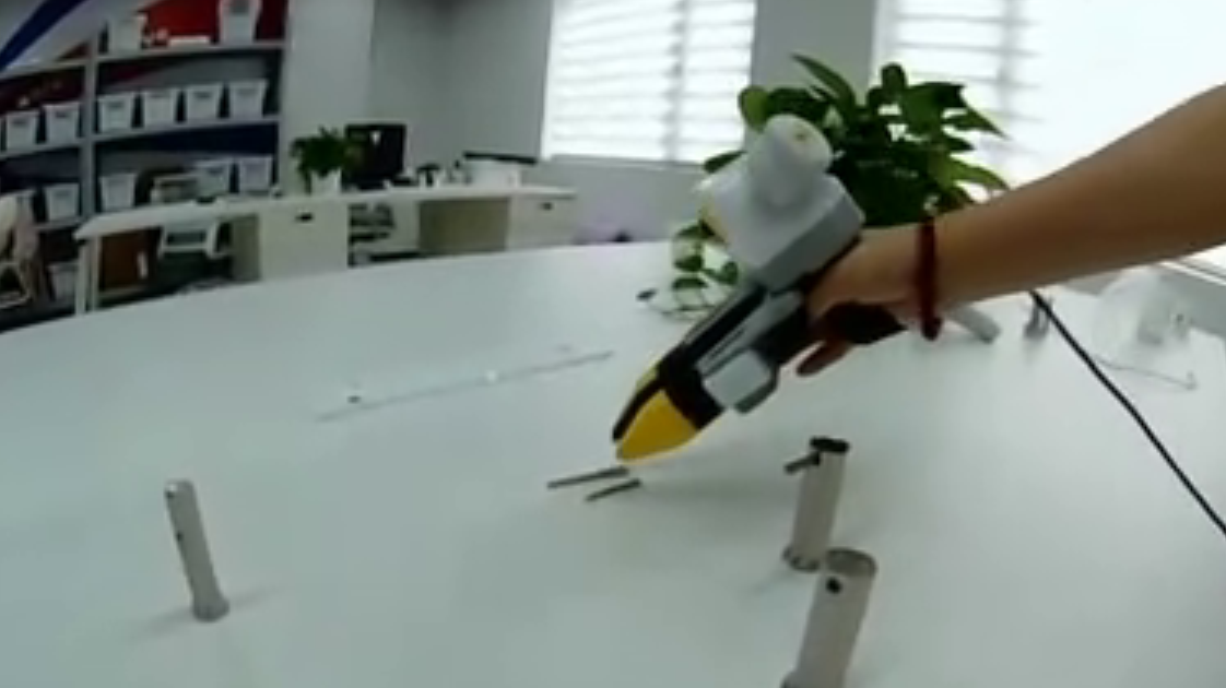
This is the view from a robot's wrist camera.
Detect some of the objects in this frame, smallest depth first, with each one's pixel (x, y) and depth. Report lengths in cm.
- silver metal cylinder: [185, 519]; 23.5 cm
- silver metal cylinder: [821, 470]; 31.8 cm
- green potted plant: [903, 149]; 79.3 cm
- white desk: [270, 237]; 246.4 cm
- green potted plant: [322, 158]; 288.5 cm
- white storage bin: [201, 99]; 361.8 cm

